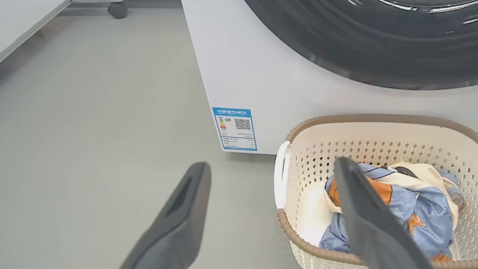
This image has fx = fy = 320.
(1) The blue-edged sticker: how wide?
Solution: Roughly 66 mm
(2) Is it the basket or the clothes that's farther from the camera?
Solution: The basket
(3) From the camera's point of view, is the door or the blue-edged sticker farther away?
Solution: The blue-edged sticker
